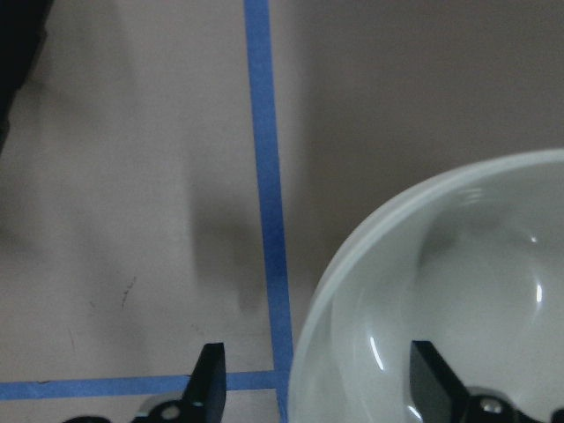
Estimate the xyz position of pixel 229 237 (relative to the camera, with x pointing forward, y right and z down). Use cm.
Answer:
(18.2, -2.5, 1.2)

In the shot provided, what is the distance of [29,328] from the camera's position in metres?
0.192

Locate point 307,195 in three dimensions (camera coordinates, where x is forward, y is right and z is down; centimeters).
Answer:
(17.8, 1.0, -0.7)

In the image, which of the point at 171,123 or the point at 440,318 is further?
the point at 440,318

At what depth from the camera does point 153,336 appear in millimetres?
194

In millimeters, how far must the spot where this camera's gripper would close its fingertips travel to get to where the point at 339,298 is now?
30

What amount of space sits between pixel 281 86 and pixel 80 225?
107mm

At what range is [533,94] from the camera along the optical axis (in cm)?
17.1

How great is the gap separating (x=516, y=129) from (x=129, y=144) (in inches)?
6.49

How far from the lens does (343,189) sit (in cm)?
17.7

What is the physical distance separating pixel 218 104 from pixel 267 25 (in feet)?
0.120

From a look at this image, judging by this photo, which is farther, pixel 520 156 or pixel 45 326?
pixel 45 326

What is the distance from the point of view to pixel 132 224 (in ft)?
0.595

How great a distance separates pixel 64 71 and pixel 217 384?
0.136 metres

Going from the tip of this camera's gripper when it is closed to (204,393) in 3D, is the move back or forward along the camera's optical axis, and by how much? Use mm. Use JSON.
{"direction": "back", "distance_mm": 44}

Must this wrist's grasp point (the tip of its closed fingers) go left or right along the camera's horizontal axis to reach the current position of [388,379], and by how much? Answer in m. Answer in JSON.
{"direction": "right", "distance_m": 0.036}

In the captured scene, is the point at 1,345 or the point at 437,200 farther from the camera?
the point at 1,345

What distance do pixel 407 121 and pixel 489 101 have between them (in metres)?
0.035

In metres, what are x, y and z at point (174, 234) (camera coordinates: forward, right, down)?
(0.182, -0.050, 0.011)

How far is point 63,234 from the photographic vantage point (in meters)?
0.182

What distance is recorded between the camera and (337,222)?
0.592ft

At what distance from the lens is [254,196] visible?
0.178m

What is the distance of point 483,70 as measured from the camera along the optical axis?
16.8cm

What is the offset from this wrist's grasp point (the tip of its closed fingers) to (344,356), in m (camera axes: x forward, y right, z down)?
(0.020, 0.014, 0.006)

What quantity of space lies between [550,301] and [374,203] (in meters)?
0.093
